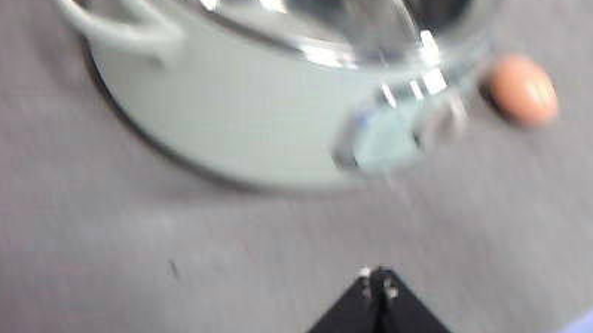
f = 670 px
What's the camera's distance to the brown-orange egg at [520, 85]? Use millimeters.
The depth is 536 millimeters.
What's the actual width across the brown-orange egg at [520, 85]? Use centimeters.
Somewhere near 6.5 centimeters.
